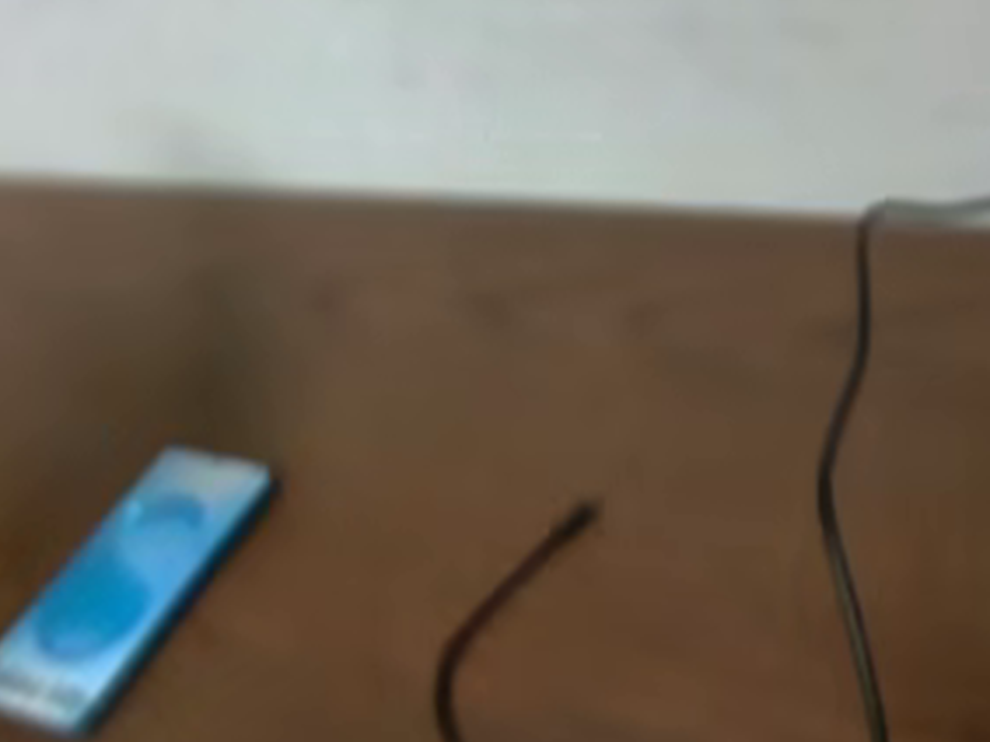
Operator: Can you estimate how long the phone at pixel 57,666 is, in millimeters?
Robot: It's 156 millimeters long.
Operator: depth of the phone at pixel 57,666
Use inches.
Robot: Looks like 19.9 inches.
